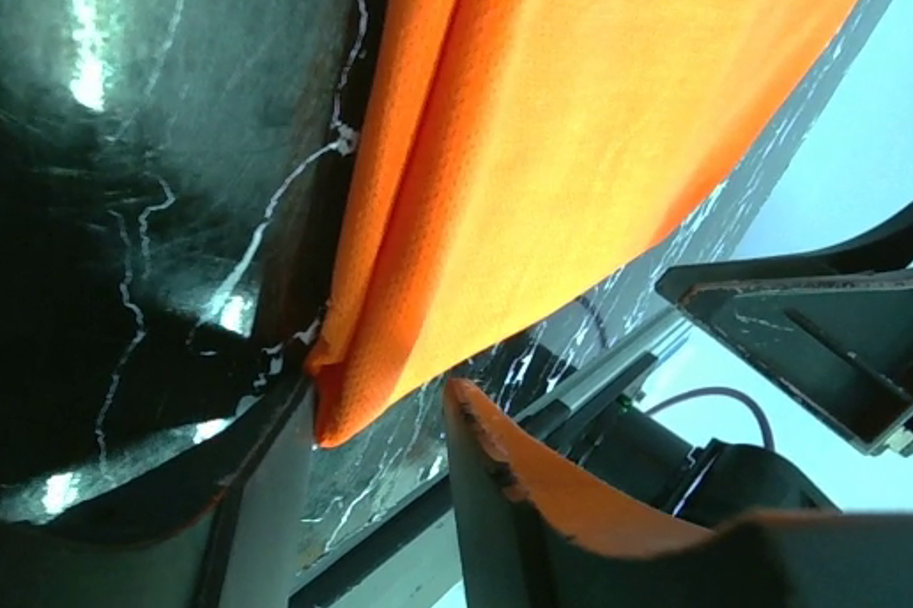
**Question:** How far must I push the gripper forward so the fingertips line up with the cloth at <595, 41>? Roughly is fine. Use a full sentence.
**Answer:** Along the gripper's pointing direction, the cloth at <595, 41> lies ahead of the fingertips by 5 cm.

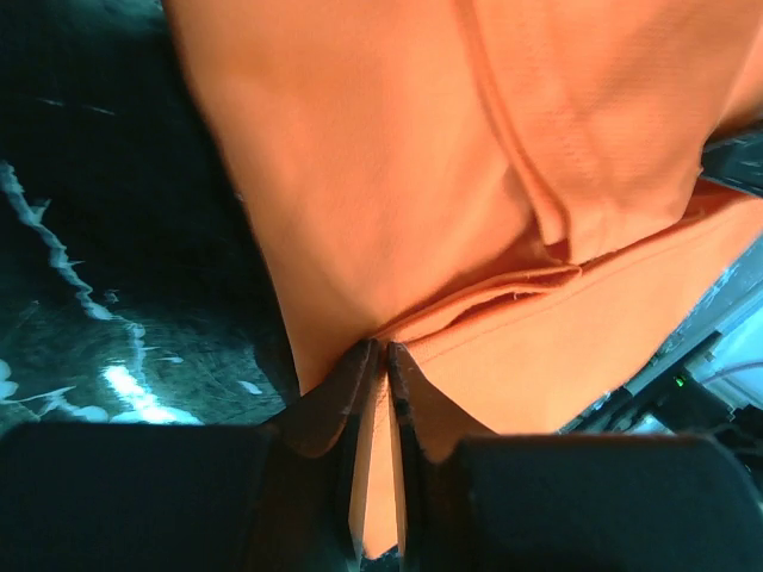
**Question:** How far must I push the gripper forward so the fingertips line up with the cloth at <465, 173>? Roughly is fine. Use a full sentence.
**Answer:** Along the gripper's pointing direction, the cloth at <465, 173> lies ahead of the fingertips by 2 cm.

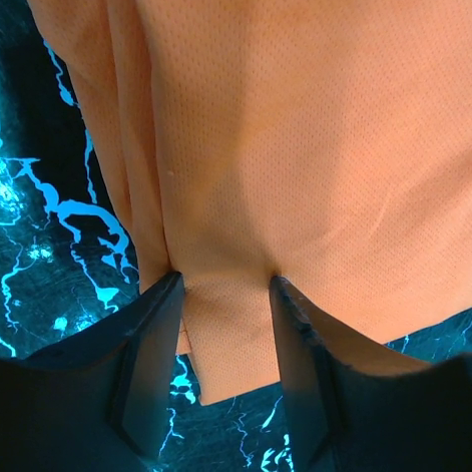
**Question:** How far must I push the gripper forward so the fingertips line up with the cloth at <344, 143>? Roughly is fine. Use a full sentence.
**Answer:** Along the gripper's pointing direction, the cloth at <344, 143> lies ahead of the fingertips by 2 cm.

